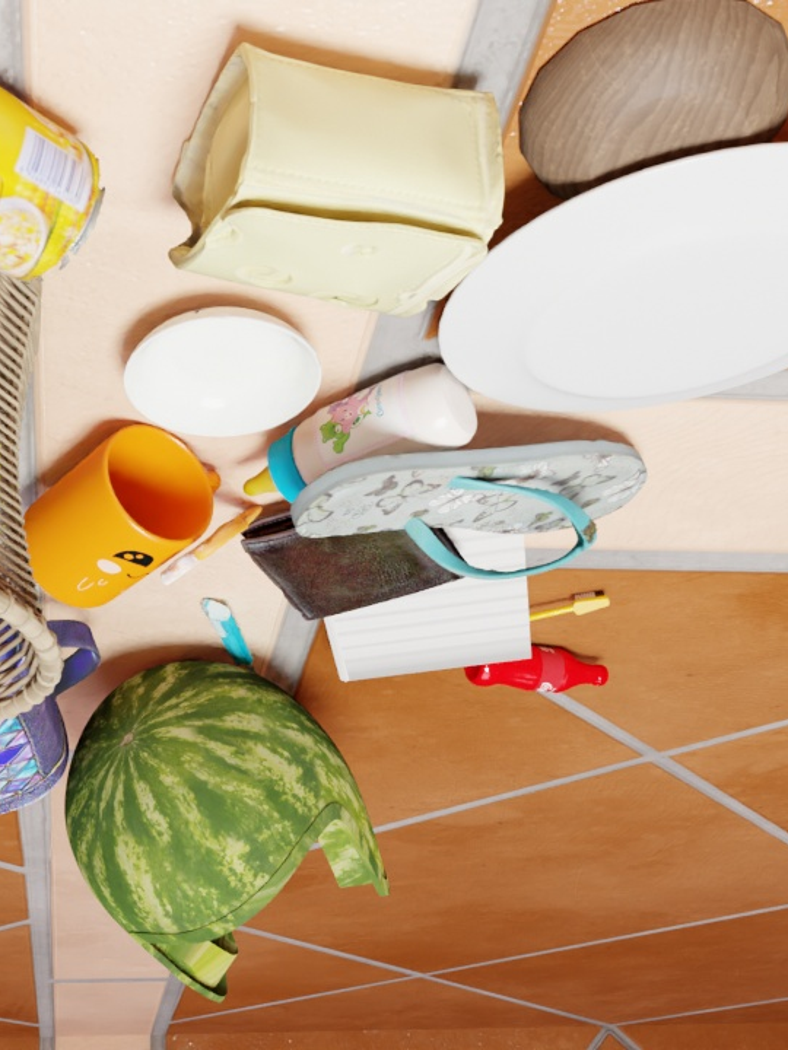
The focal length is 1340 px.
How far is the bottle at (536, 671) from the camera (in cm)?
106.5
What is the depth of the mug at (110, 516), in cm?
80.9
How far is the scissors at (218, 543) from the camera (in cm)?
81.2
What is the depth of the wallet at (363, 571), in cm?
86.4
